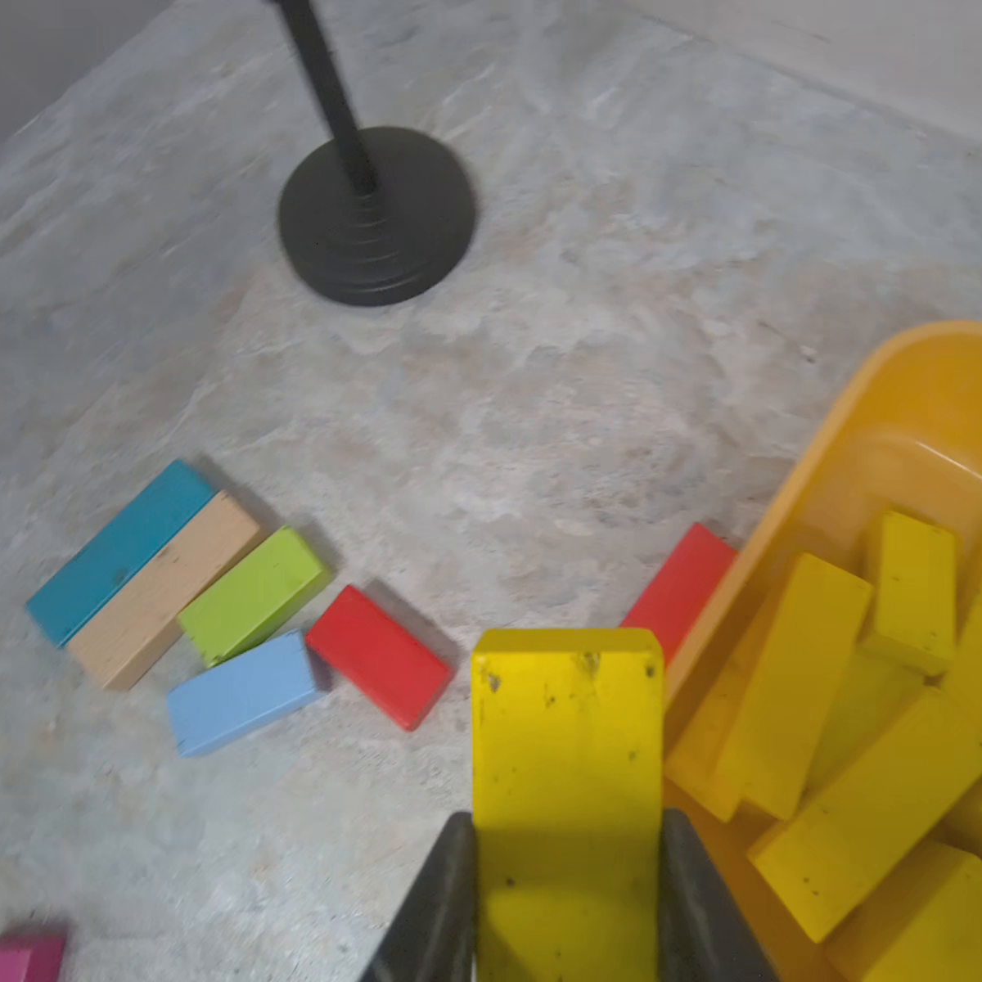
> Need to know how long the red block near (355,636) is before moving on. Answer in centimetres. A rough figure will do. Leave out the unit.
6
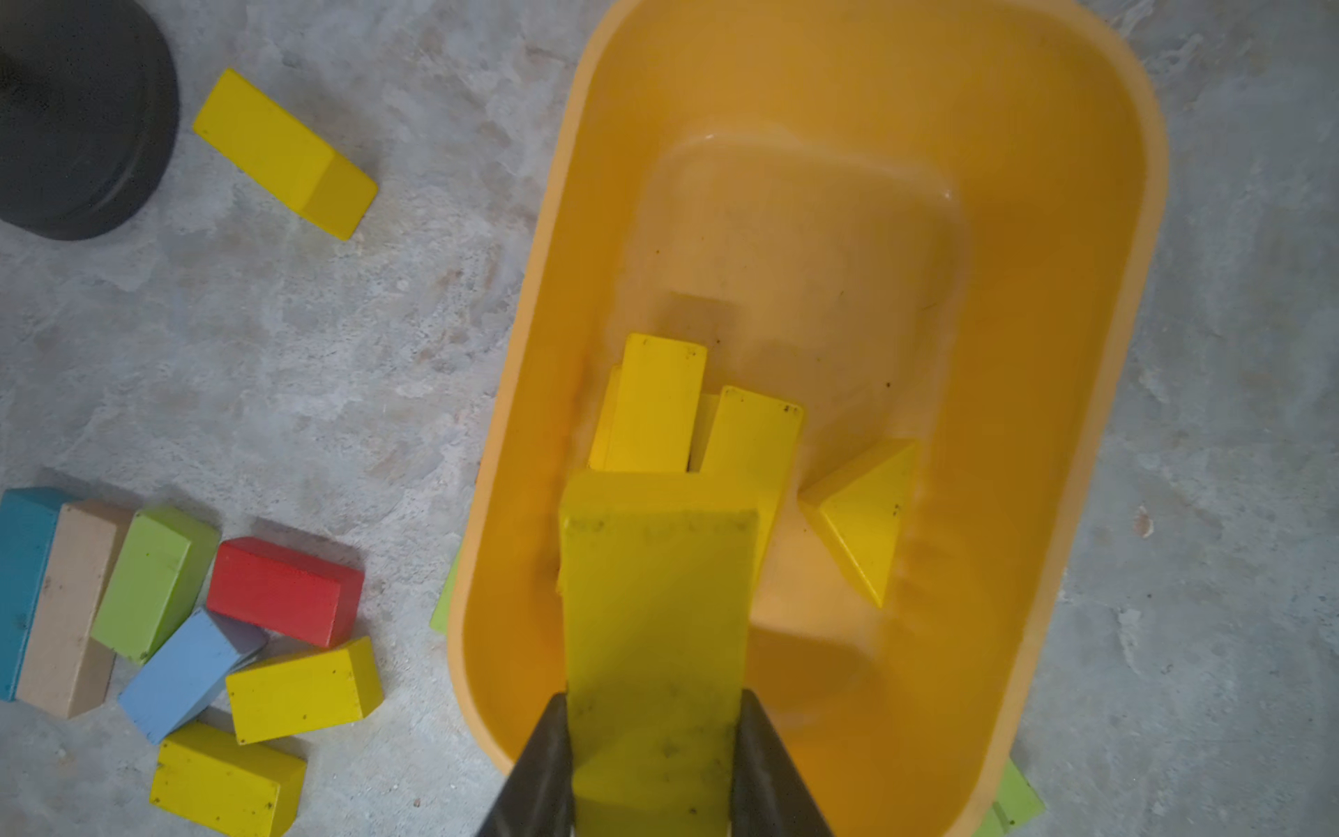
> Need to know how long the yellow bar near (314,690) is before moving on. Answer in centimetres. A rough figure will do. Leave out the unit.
6
